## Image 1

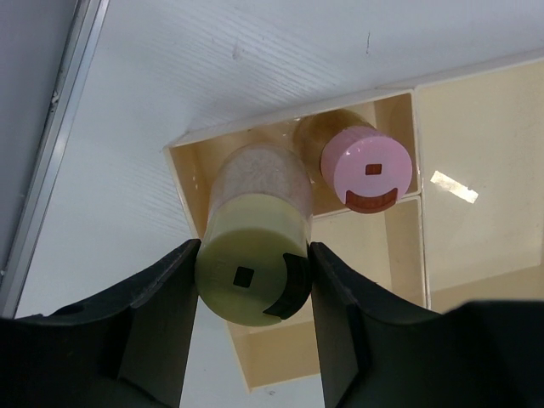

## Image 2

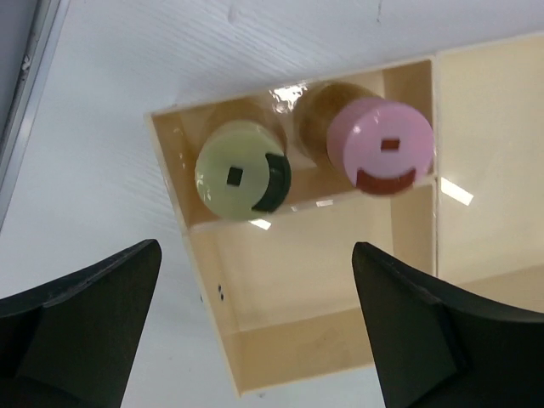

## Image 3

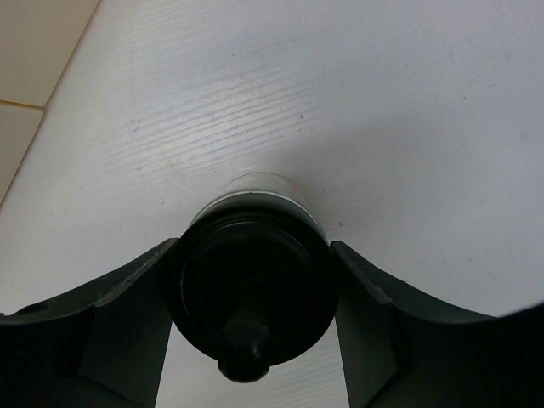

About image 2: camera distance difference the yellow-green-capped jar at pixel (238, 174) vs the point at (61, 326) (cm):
7.7
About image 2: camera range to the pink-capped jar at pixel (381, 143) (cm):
15.8
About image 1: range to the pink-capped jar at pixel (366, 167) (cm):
18.7
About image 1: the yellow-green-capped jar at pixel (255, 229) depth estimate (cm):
11.9
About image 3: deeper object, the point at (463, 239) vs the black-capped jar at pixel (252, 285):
point at (463, 239)
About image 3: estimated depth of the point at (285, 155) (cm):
21.3
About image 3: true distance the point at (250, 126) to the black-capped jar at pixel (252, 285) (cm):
12.9
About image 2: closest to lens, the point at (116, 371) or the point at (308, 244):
point at (116, 371)
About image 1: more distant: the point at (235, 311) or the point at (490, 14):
point at (490, 14)
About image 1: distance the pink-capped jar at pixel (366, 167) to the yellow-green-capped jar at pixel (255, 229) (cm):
9.5
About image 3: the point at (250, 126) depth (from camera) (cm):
21.0
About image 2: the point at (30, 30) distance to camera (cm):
23.1
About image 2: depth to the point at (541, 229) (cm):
31.1
